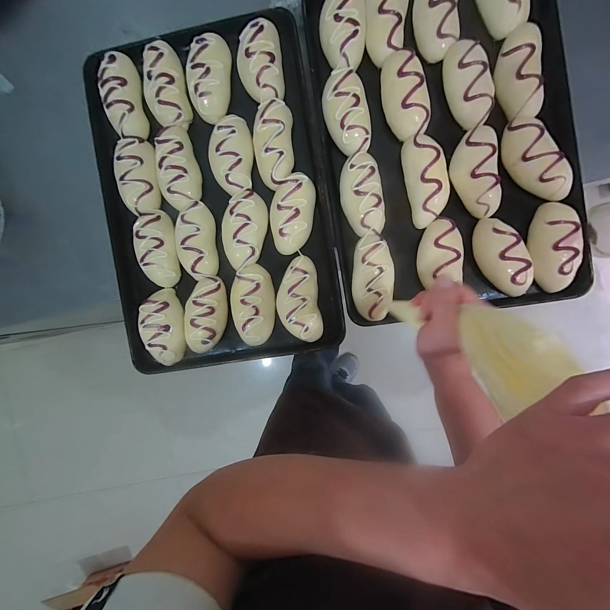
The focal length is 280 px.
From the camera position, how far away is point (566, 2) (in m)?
0.481

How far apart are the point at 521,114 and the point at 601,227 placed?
1.077 m

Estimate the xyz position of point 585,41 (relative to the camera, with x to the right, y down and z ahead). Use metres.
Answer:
(0.480, -0.452, 0.479)

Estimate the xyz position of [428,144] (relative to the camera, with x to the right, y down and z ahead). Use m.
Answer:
(0.205, -0.266, 0.463)

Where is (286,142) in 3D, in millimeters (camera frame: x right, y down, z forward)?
(-33, -281, 480)

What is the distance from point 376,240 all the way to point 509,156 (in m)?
0.262

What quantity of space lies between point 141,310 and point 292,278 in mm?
282

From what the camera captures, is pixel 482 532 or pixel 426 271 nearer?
pixel 482 532

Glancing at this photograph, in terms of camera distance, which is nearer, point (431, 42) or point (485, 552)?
point (485, 552)

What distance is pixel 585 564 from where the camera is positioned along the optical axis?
0.384 ft

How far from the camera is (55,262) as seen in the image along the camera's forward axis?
72.9 centimetres

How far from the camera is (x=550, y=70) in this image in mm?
457

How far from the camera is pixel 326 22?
46.5 centimetres

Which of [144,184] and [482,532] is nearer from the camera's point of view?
[482,532]

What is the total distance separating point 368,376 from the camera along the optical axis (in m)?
1.233

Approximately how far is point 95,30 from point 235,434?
198.6 cm

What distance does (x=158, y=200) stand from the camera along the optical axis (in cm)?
52.2

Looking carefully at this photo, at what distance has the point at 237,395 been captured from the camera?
6.405 feet

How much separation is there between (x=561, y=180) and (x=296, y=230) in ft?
1.425

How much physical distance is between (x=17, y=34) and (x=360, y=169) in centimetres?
71.7

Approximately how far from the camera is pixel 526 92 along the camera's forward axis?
1.474 feet
